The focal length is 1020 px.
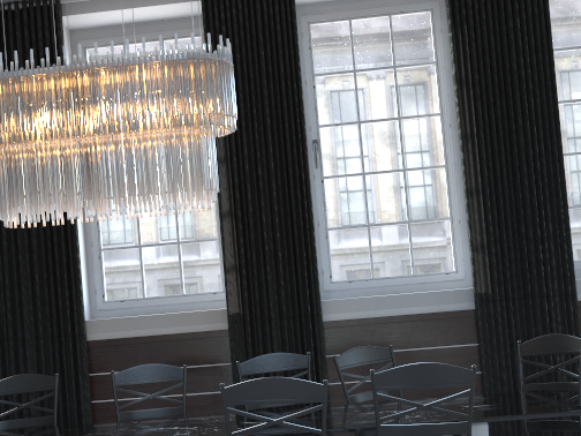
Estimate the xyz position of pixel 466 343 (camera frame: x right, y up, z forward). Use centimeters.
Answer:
(109, -77, 633)

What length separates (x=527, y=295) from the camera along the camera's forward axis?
20.6 feet

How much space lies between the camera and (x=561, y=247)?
6280mm

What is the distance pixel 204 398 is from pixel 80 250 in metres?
1.30

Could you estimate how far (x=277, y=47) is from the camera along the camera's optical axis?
6497 millimetres

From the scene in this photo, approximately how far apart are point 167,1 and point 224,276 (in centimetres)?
182

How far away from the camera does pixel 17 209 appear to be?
183 inches

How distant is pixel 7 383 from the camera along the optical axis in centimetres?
552

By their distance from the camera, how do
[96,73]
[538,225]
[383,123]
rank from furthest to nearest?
[383,123] → [538,225] → [96,73]

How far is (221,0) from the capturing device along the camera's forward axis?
6.49 meters

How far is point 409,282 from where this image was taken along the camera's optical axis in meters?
6.71

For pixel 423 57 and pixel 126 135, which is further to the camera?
pixel 423 57

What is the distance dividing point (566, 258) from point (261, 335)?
6.30ft

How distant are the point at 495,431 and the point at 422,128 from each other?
6.61 feet

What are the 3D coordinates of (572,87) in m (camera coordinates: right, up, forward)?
(1.84, 0.85, 6.76)

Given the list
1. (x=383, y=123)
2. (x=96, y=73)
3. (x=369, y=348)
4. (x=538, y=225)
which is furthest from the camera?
(x=383, y=123)

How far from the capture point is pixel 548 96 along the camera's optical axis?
20.8 ft

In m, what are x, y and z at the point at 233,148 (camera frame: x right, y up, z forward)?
(-0.36, 0.44, 6.42)

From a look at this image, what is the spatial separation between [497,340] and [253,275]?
1554 mm

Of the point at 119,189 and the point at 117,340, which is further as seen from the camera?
the point at 117,340

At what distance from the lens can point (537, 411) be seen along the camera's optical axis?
421 centimetres

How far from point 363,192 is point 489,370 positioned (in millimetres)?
1434

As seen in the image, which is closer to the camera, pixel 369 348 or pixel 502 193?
pixel 369 348
